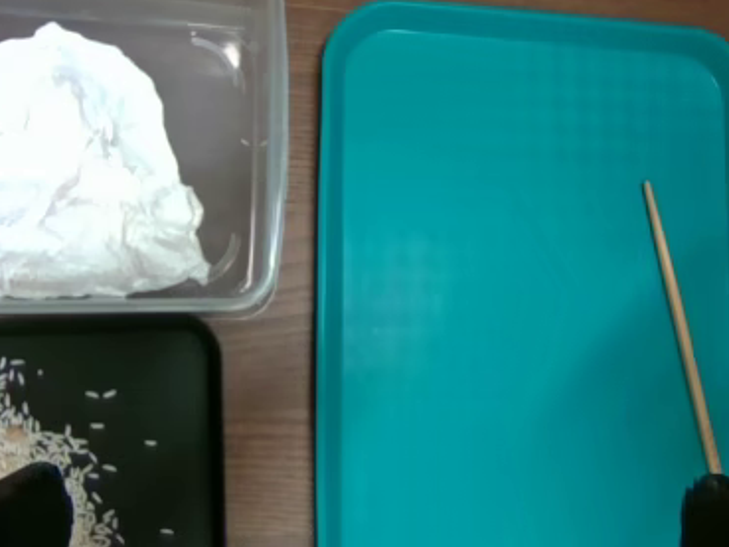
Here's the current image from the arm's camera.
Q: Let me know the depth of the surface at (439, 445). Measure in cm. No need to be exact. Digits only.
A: 40
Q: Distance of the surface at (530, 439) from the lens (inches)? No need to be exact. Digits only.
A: 16
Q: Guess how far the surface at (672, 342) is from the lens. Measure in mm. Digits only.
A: 430
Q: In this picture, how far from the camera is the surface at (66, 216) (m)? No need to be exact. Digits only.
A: 0.35
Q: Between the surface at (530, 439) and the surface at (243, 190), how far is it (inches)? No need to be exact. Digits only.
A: 9
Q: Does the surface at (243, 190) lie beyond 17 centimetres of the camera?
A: Yep.
